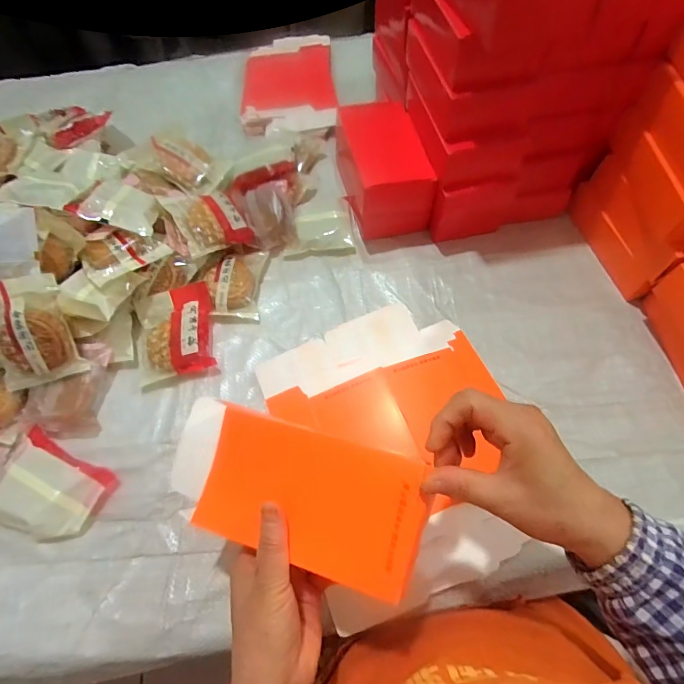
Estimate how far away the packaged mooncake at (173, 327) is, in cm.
52.7
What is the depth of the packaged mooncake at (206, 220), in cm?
56.0
